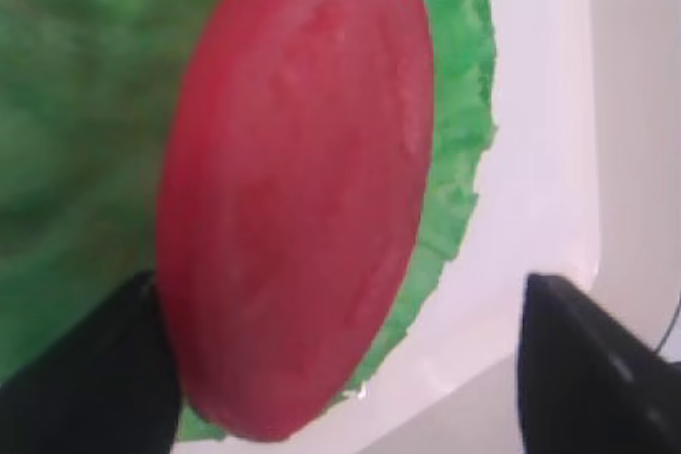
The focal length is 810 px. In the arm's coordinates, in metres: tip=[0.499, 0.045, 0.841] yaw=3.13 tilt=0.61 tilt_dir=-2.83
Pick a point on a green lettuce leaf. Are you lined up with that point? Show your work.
Green lettuce leaf: pixel (15, 139)
Going straight down, the gripper lands at: (337, 294)
Error right in the image ~ -0.038 m
Error up in the image ~ 0.023 m
Image right, in the arm's axes = (cos(yaw), sin(yaw)) = (cos(3.13), sin(3.13)) = (-1.000, 0.012)
Image up, in the arm's axes = (-sin(yaw), cos(yaw)) = (-0.012, -1.000)
Move = error right * image right + error up * image up = -0.038 * (-1.000, 0.012) + 0.023 * (-0.012, -1.000) = (0.038, -0.023) m
Goal = tip + move = (0.499, 0.045) + (0.038, -0.023) = (0.537, 0.022) m
Distance to move = sqrt(0.038**2 + (-0.023)**2) = 0.044 m
Lined up (within 0.02 m)? 0.044 >= 0.02, so no
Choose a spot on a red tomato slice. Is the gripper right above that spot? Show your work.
Red tomato slice: pixel (297, 189)
Going straight down, the gripper lands at: (337, 294)
Error right in the image ~ -0.008 m
Error up in the image ~ 0.018 m
Image right, in the arm's axes = (cos(yaw), sin(yaw)) = (cos(3.13), sin(3.13)) = (-1.000, 0.012)
Image up, in the arm's axes = (-sin(yaw), cos(yaw)) = (-0.012, -1.000)
Move = error right * image right + error up * image up = -0.008 * (-1.000, 0.012) + 0.018 * (-0.012, -1.000) = (0.008, -0.018) m
Goal = tip + move = (0.499, 0.045) + (0.008, -0.018) = (0.507, 0.027) m
Distance to move = sqrt(0.008**2 + (-0.018)**2) = 0.01970 m
Lined up (within 0.02 m)? 0.01970 < 0.02, so yes
